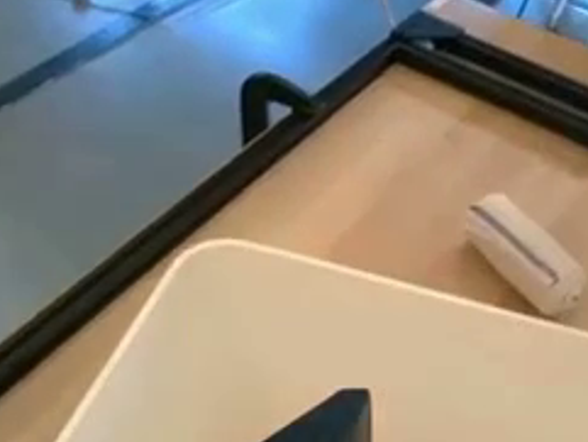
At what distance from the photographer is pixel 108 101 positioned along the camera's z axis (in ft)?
7.171

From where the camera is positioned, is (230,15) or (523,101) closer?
(523,101)

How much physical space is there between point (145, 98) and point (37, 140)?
29.6 centimetres

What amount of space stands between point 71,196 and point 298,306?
5.366ft

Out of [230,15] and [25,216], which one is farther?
[230,15]

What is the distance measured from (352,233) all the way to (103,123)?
5.096 feet

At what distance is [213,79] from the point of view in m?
2.272

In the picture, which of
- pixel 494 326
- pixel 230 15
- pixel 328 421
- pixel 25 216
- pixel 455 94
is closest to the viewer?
pixel 328 421

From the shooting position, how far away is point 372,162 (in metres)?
0.741

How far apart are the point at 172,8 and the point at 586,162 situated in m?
1.965

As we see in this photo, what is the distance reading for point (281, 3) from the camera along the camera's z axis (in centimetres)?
257.4

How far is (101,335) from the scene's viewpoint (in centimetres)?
59.1

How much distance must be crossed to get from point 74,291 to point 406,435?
293 mm

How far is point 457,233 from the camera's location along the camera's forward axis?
67.8 cm

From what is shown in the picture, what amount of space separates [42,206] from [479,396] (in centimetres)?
166.5

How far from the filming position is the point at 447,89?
830 millimetres

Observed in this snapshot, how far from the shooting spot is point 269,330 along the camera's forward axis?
38.3 cm

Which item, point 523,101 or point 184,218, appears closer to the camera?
point 184,218

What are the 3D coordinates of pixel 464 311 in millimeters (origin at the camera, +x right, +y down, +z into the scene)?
(75, 40, 339)

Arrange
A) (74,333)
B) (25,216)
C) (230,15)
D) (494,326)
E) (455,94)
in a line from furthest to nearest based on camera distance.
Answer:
(230,15) > (25,216) > (455,94) > (74,333) > (494,326)

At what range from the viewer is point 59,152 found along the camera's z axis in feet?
6.679

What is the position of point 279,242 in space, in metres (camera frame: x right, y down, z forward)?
(-0.009, 0.019, 0.665)

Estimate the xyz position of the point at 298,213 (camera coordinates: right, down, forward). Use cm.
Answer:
(0.7, -0.5, 69.0)
